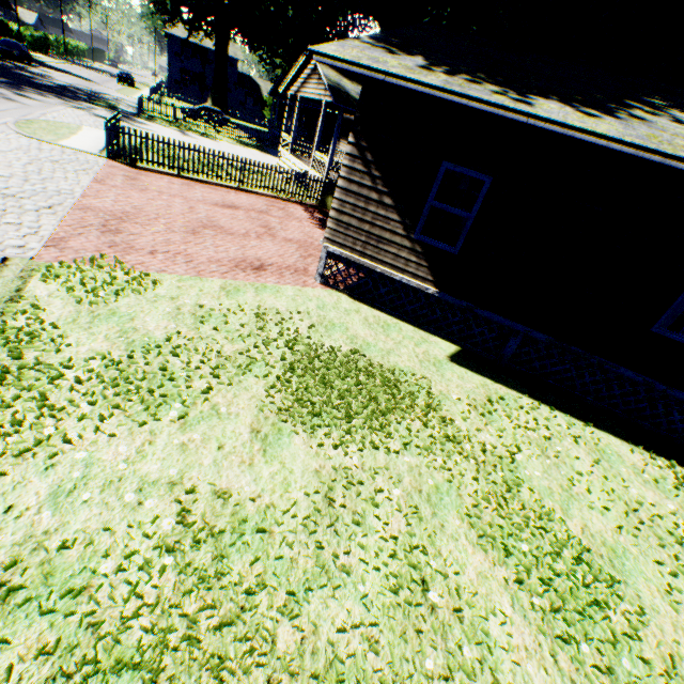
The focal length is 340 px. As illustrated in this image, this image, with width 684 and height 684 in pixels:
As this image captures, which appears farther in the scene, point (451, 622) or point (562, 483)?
point (562, 483)

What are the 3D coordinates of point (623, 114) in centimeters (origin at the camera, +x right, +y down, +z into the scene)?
(479, -387, 582)

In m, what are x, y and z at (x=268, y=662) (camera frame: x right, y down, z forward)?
(-0.57, 2.48, 2.65)

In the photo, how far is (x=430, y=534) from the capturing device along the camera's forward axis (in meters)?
3.88

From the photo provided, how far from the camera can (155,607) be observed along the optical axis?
2.70m

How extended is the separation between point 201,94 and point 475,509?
71.5m

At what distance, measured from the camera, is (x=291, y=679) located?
2605mm

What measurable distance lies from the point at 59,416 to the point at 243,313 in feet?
11.4

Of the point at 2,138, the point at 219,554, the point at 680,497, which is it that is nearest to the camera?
the point at 219,554

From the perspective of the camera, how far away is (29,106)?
17.6 metres

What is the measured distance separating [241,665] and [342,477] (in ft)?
6.49

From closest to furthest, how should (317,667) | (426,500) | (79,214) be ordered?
(317,667) < (426,500) < (79,214)

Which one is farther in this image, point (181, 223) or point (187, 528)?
point (181, 223)

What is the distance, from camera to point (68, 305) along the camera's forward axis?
548 centimetres

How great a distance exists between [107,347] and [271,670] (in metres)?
4.41

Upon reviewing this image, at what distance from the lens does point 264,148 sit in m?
32.5

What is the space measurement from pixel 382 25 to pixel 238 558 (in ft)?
58.7

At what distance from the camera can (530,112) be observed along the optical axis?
508 cm

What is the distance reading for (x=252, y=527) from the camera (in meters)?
3.45

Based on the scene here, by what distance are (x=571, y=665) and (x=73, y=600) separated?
4.37 meters

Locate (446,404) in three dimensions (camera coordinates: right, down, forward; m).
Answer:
(1.87, 1.12, 6.15)

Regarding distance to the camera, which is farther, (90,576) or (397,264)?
(397,264)

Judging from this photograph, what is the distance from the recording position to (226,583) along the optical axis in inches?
118
